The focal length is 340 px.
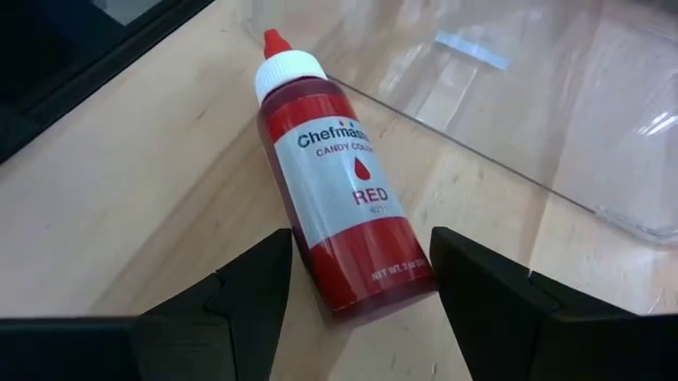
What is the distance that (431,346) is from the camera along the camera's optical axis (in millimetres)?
112

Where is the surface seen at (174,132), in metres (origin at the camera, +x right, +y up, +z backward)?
(-0.066, 0.023, -0.140)

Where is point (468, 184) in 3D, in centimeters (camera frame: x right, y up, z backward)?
(5.4, 0.2, -14.1)

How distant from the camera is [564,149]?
0.505ft

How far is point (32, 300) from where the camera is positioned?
0.353 feet

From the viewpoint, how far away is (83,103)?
0.470ft

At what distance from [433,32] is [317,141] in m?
0.117

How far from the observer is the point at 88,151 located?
13.3 centimetres

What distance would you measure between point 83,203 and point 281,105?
3.18 inches

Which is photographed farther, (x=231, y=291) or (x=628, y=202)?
(x=628, y=202)

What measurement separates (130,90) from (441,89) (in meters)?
0.139

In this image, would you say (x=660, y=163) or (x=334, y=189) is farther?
(x=660, y=163)

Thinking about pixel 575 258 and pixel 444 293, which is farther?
pixel 575 258

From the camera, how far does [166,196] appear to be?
12.8 cm

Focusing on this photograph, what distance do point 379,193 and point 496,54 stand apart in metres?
0.126

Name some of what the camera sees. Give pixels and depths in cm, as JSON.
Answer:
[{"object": "red food-colouring bottle", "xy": [339, 201], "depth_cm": 9.9}]

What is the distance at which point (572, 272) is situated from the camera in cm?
12.7

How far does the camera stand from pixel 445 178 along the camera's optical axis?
5.59 inches
